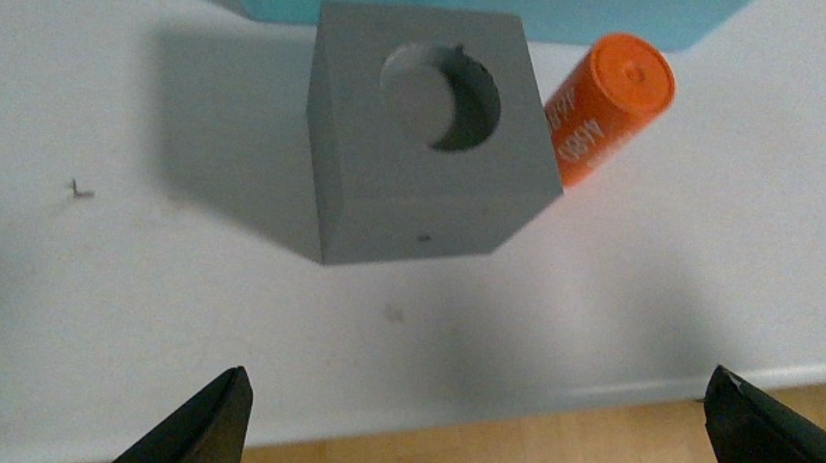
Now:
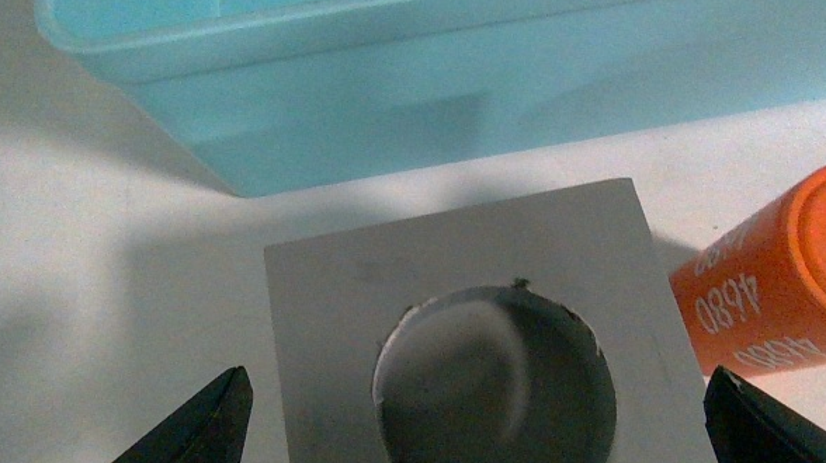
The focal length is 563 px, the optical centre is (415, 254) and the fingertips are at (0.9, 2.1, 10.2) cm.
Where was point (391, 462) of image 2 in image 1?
[387, 111]
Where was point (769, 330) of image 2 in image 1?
[577, 119]
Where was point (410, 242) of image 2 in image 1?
[403, 16]
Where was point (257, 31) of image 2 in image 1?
out of view
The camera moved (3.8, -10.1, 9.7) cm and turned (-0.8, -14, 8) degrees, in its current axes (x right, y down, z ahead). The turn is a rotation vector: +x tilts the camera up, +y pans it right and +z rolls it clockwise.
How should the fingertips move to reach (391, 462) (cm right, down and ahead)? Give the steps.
In image 1: (387, 111)
Lens distortion: small
With the camera's turn undone = (387, 111) rotated by (0.8, 14, -8) degrees = (505, 96)
Parallax in y = 96 - 462 = -366 px
Pixels from centre = 96 - 254 = -158 px
Depth = (focal length * move down - pixels from centre * move ahead) / parallax = (563 * (-10.1) - (-158) * 9.7) / (-366) = (-5686.3 - (-1532.6)) / (-366) = -4153.7 / (-366) = 11.3 cm
Right of the camera = (x - centre x) * depth / focal length = (391 - 415) * 11.3 / 563 = -0.5 cm
Down from the camera = (y - centre y) * depth / focal length = (462 - 254) * 11.3 / 563 = 4.2 cm
Offset = (right, down, depth) - fingertips = (-0.5, 4.2, 11.3) - (0.9, 2.1, 10.2) = (-1.4, 2.1, 1.1) cm
Would closing now pinch that exact spot? no
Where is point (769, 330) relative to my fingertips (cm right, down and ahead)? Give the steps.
In image 1: (577, 119)
Lens distortion: small
With the camera's turn undone = (577, 119) rotated by (0.8, 14, -8) degrees = (717, 62)
Parallax in y = 62 - 330 = -268 px
Pixels from centre = 62 - 254 = -192 px
Depth = (focal length * move down - pixels from centre * move ahead) / parallax = (563 * (-10.1) - (-192) * 9.7) / (-268) = (-5686.3 - (-1862.4)) / (-268) = -3823.9 / (-268) = 14.3 cm
Right of the camera = (x - centre x) * depth / focal length = (769 - 415) * 14.3 / 563 = 9.0 cm
Down from the camera = (y - centre y) * depth / focal length = (330 - 254) * 14.3 / 563 = 1.9 cm
Offset = (right, down, depth) - fingertips = (9.0, 1.9, 14.3) - (0.9, 2.1, 10.2) = (8.1, -0.2, 4.1) cm
Would closing now pinch that exact spot? no
